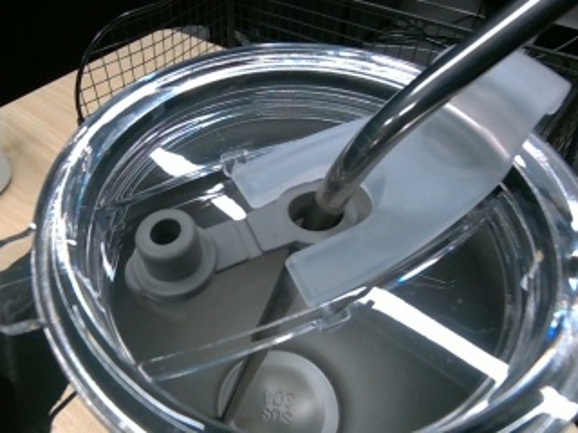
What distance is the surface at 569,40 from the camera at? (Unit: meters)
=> 1.744 m from the camera.
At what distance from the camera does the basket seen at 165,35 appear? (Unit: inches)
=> Maybe 24.8 in.
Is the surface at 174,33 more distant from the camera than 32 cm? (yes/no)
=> yes
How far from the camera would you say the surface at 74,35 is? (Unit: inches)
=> Close to 43.0 in.
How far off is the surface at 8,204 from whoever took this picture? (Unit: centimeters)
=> 37.7 cm or so.
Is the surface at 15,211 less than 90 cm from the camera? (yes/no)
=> yes
